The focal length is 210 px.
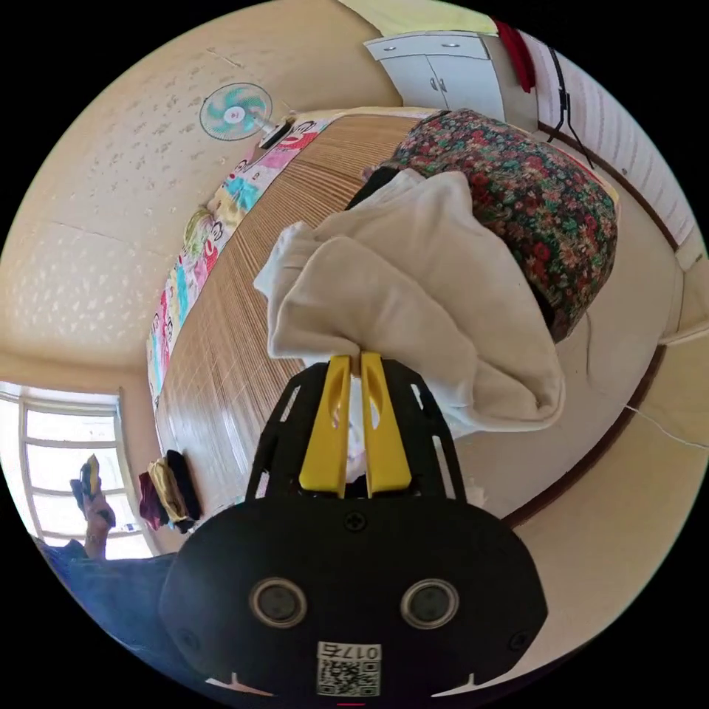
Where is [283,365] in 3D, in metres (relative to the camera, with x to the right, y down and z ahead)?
(-0.140, 0.007, 0.393)

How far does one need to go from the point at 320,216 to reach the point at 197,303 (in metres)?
0.698

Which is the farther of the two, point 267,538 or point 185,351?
point 185,351

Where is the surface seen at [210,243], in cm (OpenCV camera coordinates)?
(-70.6, -57.8, 77.3)

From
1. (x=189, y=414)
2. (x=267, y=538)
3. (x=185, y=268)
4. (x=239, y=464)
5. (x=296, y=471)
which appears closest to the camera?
(x=267, y=538)

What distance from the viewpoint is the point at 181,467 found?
0.691 metres

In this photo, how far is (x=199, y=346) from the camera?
2.117 ft

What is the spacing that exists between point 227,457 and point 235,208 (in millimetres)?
974

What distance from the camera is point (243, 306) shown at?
0.498 m

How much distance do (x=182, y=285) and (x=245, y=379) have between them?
3.436ft

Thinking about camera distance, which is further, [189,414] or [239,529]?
[189,414]

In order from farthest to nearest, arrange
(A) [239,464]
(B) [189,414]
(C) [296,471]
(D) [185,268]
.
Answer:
(D) [185,268] > (B) [189,414] > (A) [239,464] > (C) [296,471]

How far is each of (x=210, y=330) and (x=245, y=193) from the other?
0.635 meters

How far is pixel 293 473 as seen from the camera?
0.201 feet

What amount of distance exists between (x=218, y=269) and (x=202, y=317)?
195mm

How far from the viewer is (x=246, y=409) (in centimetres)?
43.8

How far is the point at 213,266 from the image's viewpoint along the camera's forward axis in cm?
69.8

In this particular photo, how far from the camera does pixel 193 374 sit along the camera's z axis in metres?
0.662

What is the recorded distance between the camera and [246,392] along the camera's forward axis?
443 millimetres

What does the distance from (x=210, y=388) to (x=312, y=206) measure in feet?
1.942

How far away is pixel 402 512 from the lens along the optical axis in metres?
0.046

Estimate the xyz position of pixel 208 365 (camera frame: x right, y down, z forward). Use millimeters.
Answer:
(-476, 14, 582)

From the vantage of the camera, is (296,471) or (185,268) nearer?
(296,471)
